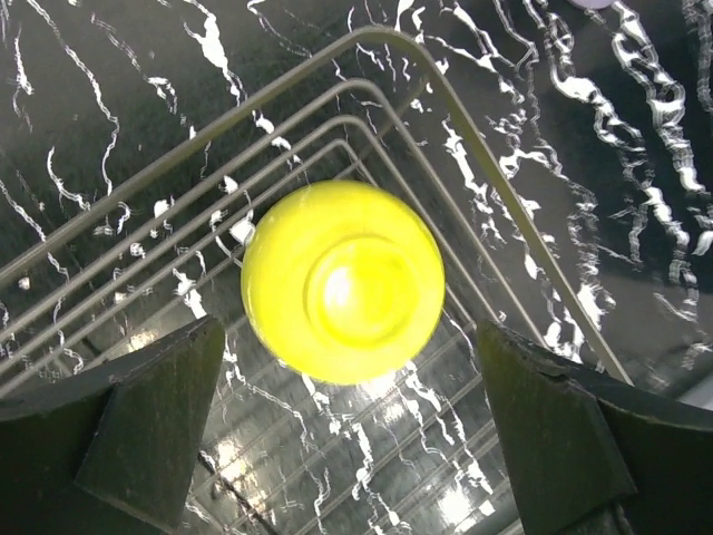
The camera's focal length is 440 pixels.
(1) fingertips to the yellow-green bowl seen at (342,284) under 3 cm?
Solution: No.
